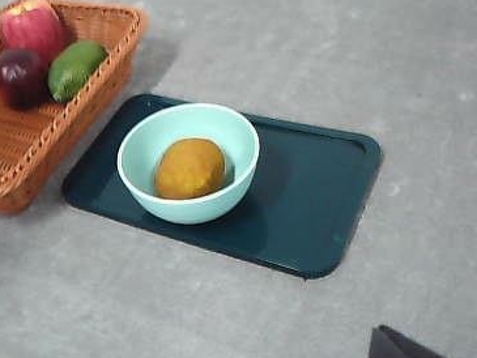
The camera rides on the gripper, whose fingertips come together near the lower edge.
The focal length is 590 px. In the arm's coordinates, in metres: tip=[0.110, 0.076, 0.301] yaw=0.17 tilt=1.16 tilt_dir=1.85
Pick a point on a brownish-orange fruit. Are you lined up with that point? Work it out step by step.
Brownish-orange fruit: pixel (191, 167)
Spot straight below the gripper: below the image
Offset right in the image ~ -0.022 m
Offset up in the image ~ 0.300 m
Image right, in the arm's axes = (cos(yaw), sin(yaw)) = (cos(0.17), sin(0.17)) = (0.986, 0.169)
Image up, in the arm's axes = (-sin(yaw), cos(yaw)) = (-0.169, 0.986)
Move = offset right * image right + offset up * image up = -0.022 * (0.986, 0.169) + 0.300 * (-0.169, 0.986) = (-0.072, 0.292) m
Goal = tip + move = (0.110, 0.076) + (-0.072, 0.292) = (0.038, 0.368) m
Length of the move = sqrt((-0.072)**2 + 0.292**2) = 0.301 m
Lined up (within 0.02 m)? 0.301 >= 0.02, so no
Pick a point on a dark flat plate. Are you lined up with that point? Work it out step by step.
Dark flat plate: pixel (312, 200)
Spot straight below the gripper: below the image
Offset right in the image ~ 0.074 m
Offset up in the image ~ 0.291 m
Image right, in the arm's axes = (cos(yaw), sin(yaw)) = (cos(0.17), sin(0.17)) = (0.986, 0.169)
Image up, in the arm's axes = (-sin(yaw), cos(yaw)) = (-0.169, 0.986)
Move = offset right * image right + offset up * image up = 0.074 * (0.986, 0.169) + 0.291 * (-0.169, 0.986) = (0.024, 0.299) m
Goal = tip + move = (0.110, 0.076) + (0.024, 0.299) = (0.134, 0.375) m
Length of the move = sqrt(0.024**2 + 0.299**2) = 0.300 m
Lined up (within 0.02 m)? 0.300 >= 0.02, so no
